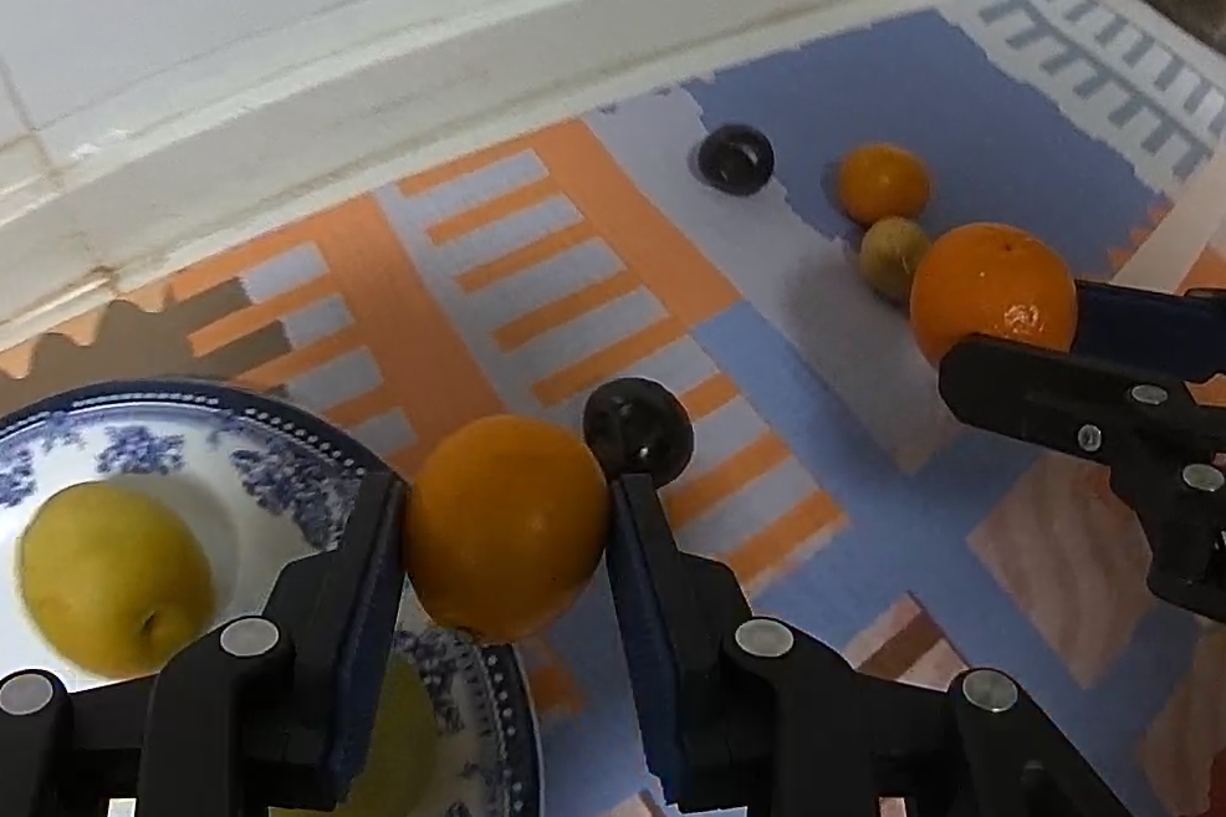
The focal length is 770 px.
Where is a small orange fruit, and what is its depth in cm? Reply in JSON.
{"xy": [510, 503], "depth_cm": 10.5}
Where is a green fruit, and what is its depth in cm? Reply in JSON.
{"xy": [116, 582], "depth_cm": 14.9}
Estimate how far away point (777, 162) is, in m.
0.282
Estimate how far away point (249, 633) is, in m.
0.075
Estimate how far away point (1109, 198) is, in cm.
26.5
